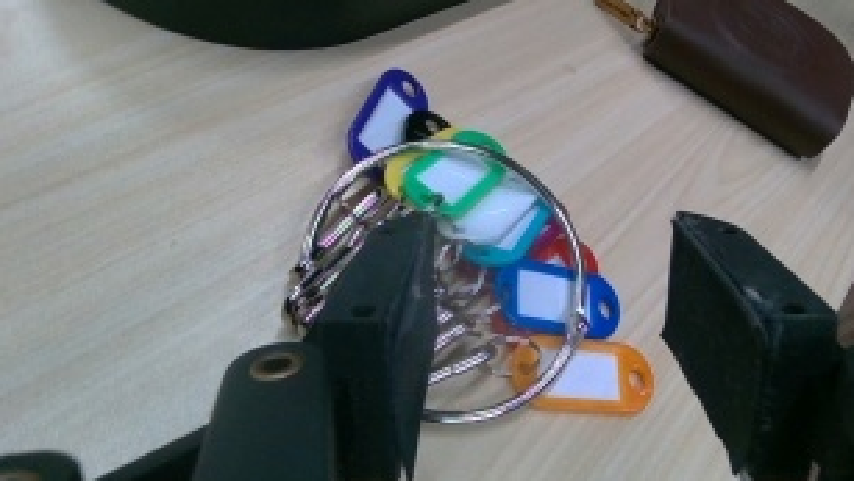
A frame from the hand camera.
What's the actual width across the blue tag at 399,98?
Answer:
0.6 inches.
Out of the blue tag at 399,98 and the brown leather pouch at 735,43, which one is the farther away?
Options: the brown leather pouch | the blue tag
Answer:
the brown leather pouch
